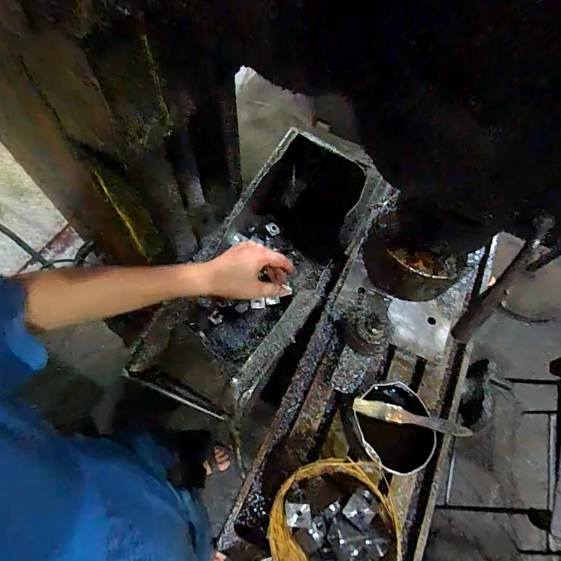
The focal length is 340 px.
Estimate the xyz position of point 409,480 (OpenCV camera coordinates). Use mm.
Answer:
(176, 273, 472)

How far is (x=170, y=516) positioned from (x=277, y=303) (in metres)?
0.408

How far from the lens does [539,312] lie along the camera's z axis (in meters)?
1.521

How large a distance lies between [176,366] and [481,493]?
1.315m

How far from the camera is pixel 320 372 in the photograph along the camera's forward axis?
525 mm

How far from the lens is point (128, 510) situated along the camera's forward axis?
0.982 feet

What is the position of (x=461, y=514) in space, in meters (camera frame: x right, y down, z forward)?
(0.600, 0.778, 1.145)

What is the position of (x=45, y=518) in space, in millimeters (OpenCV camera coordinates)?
(-145, 146, 212)

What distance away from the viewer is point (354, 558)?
36.8 centimetres

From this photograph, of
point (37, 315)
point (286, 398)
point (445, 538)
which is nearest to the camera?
point (37, 315)

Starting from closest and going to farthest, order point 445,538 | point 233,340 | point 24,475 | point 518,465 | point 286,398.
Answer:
1. point 24,475
2. point 286,398
3. point 233,340
4. point 445,538
5. point 518,465

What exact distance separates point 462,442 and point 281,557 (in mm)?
1276

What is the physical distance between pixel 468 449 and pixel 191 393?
50.57 inches

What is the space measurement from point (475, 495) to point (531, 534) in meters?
0.190

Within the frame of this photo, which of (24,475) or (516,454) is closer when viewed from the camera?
(24,475)

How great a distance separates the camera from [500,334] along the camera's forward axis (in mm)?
1507

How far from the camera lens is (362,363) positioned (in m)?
0.491

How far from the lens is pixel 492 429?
133.0 centimetres

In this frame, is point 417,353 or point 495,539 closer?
point 417,353

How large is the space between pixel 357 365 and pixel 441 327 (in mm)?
161

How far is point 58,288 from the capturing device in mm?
367

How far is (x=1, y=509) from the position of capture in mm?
189

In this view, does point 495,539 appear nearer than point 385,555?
No
